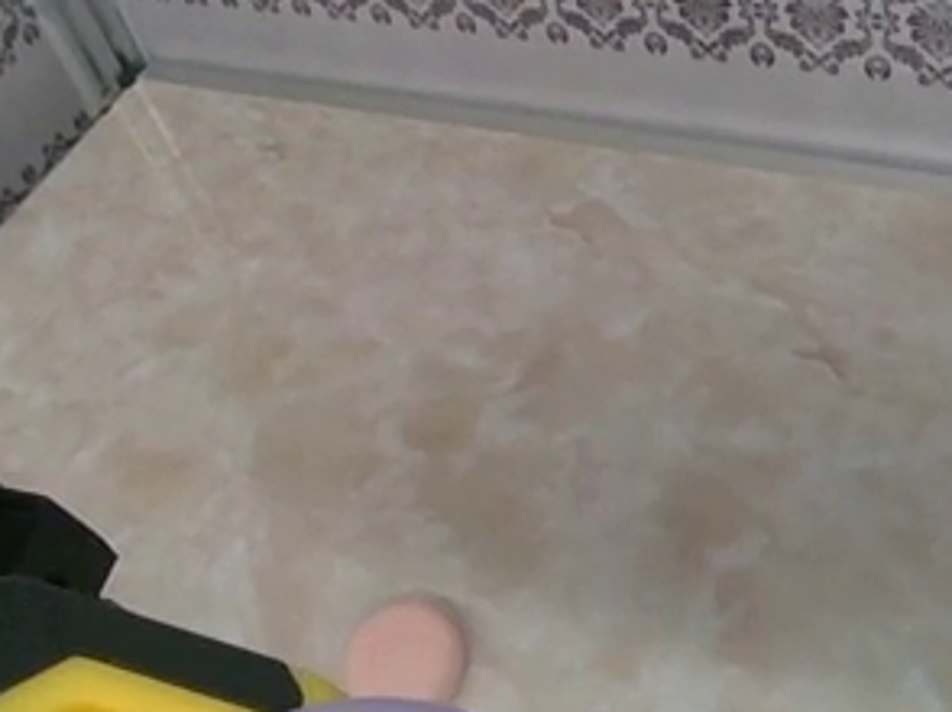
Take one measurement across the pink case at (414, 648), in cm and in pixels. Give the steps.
Physical span ~ 4.8 cm
Edges: (351, 648), (467, 648)
Span in pixels = 467 - 351 = 116 px
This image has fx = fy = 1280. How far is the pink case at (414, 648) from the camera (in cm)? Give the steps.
Distance = focal length * physical span / span in pixels = 1280 * 4.8 / 116 = 53.0 cm
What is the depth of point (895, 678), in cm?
46.8
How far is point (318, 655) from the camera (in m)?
0.532
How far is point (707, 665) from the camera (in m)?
0.489
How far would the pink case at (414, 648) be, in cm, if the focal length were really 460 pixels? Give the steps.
Distance = focal length * physical span / span in pixels = 460 * 4.8 / 116 = 19.0 cm
